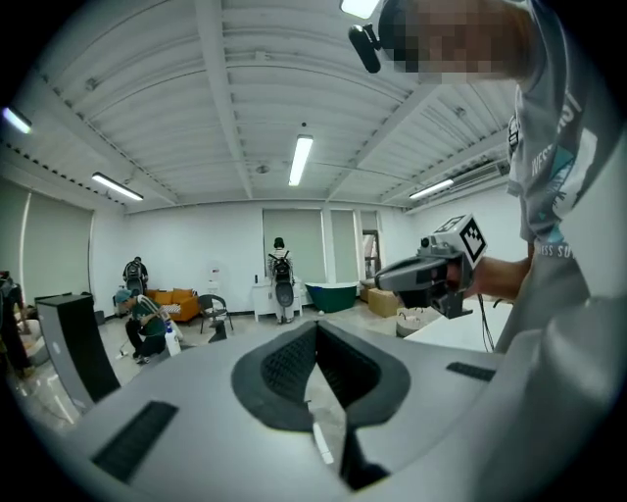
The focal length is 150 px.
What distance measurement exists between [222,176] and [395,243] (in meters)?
4.844

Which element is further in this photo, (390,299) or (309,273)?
(309,273)

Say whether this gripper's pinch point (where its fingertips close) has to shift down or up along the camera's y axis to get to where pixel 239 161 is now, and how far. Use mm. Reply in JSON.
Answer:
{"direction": "up", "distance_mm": 1313}

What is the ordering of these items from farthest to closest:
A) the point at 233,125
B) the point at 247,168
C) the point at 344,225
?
1. the point at 344,225
2. the point at 247,168
3. the point at 233,125

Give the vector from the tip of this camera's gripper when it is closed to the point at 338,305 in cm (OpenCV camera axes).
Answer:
(51.7, 114.7, 294.8)

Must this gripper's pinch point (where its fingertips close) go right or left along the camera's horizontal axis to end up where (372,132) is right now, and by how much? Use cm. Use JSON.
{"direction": "right", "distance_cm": 79.4}

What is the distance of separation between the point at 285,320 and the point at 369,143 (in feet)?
10.966

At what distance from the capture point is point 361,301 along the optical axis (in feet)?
11.525

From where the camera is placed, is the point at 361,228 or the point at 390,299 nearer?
the point at 390,299

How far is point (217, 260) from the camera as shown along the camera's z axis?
9.775 ft

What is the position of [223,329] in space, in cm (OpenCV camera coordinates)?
(-49.2, 43.5, 67.1)

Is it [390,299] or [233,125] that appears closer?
[233,125]

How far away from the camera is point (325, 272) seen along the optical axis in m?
3.767

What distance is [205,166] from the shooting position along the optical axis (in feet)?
6.282

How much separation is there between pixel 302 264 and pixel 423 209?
14.258 feet

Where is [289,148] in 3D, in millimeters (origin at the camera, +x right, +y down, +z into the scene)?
(-365, -1503, 1907)

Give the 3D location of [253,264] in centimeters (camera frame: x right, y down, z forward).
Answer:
(-139.1, 32.1, 320.6)

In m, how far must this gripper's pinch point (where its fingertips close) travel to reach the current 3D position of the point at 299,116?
2.023

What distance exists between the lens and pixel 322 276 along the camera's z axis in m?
3.758

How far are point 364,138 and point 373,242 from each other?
10.544 feet

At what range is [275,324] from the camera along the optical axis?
2559 millimetres

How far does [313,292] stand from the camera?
3.099m

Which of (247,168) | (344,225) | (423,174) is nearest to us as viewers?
(247,168)

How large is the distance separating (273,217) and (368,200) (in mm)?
2626

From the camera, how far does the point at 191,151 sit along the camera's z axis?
150.3 cm

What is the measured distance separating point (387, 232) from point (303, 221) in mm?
2603

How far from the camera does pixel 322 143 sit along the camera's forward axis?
1.860m
